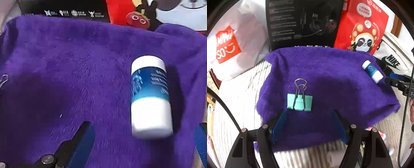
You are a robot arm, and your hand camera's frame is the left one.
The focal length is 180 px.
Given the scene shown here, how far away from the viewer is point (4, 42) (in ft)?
0.913

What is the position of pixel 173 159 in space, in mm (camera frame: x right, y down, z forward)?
(56, 64, 128)

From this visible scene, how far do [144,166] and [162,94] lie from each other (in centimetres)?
6.9

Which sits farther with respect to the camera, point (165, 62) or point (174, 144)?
point (165, 62)

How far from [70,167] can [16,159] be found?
0.469 feet

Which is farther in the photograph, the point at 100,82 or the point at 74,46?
the point at 74,46

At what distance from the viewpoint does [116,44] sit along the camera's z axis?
217 millimetres

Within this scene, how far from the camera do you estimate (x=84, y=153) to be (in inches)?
3.75

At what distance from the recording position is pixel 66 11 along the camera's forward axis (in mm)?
283

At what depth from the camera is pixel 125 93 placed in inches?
7.55

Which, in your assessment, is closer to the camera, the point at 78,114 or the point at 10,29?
the point at 78,114

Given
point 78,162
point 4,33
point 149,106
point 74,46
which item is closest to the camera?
point 78,162

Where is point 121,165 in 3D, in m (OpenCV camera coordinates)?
(0.014, 0.076, 0.151)

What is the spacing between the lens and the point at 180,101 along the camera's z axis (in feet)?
0.543

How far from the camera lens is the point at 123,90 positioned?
0.194 metres

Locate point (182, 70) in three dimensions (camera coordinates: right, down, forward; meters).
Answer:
(0.086, -0.015, 0.177)

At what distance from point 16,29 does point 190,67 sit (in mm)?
294

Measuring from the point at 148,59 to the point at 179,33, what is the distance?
5.3cm

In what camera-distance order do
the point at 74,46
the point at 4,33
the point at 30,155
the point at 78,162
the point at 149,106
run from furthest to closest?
the point at 4,33 → the point at 74,46 → the point at 30,155 → the point at 149,106 → the point at 78,162

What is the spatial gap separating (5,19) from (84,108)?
0.301 m

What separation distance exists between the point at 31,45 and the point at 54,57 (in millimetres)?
65

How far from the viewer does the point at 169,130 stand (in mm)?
134

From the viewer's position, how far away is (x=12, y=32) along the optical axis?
0.932 feet
